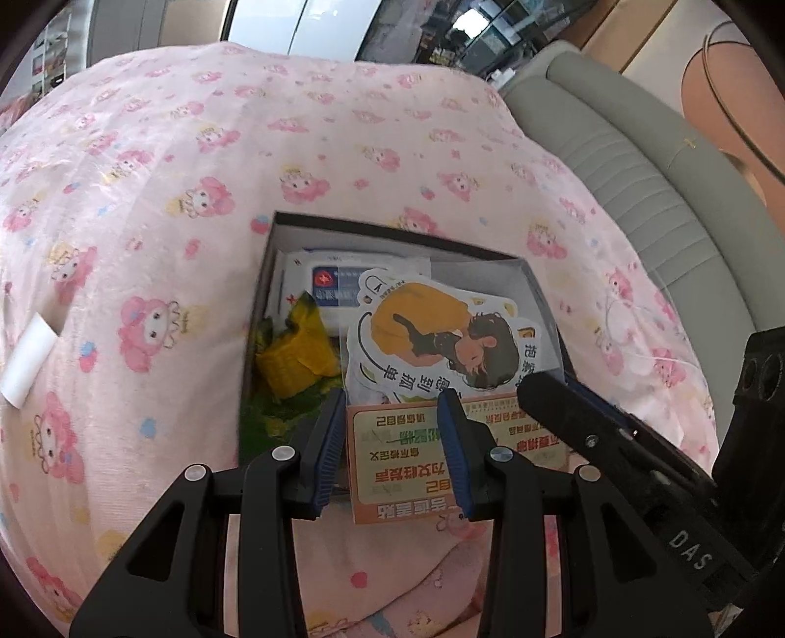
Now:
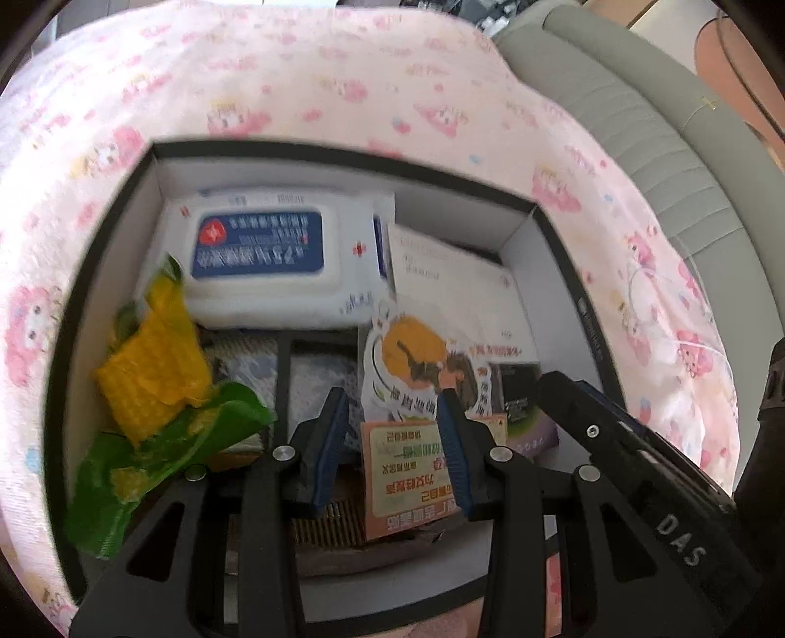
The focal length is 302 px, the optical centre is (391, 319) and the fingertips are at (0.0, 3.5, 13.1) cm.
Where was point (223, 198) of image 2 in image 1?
[323, 255]
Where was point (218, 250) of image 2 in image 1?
[328, 289]
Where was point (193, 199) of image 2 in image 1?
[301, 253]
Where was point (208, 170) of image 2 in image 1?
[310, 235]
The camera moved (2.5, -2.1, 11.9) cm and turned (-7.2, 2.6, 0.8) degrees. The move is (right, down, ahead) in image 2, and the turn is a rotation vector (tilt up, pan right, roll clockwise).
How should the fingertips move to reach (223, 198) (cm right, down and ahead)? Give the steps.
Match in image 1: (323, 255)
Lens distortion: too large to triangulate
Depth ~ 15.5 cm
Right of the camera ~ -10.4 cm
Down from the camera ~ -7.5 cm
From the fingertips = (right, down, depth) - fingertips = (-10.4, -7.5, 15.5) - (0.0, 3.5, 13.1) = (-10.4, -11.0, 2.4) cm
If I closed now, would that point be between the fingertips? no
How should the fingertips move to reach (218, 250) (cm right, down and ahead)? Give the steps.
Match in image 1: (328, 289)
Lens distortion: too large to triangulate
Depth ~ 14.2 cm
Right of the camera ~ -9.4 cm
Down from the camera ~ -3.8 cm
From the fingertips = (right, down, depth) - fingertips = (-9.4, -3.8, 14.2) - (0.0, 3.5, 13.1) = (-9.4, -7.3, 1.1) cm
If I closed now, would that point be between the fingertips? no
